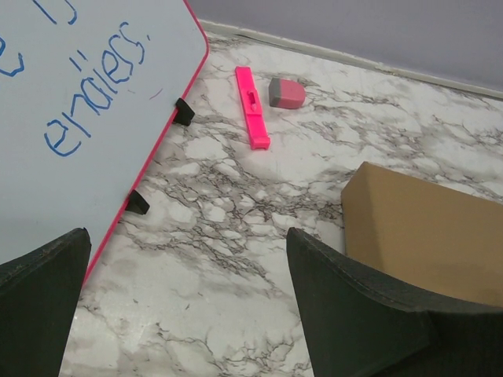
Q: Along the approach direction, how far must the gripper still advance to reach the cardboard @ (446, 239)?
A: 11.8 centimeters.
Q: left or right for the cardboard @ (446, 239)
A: right
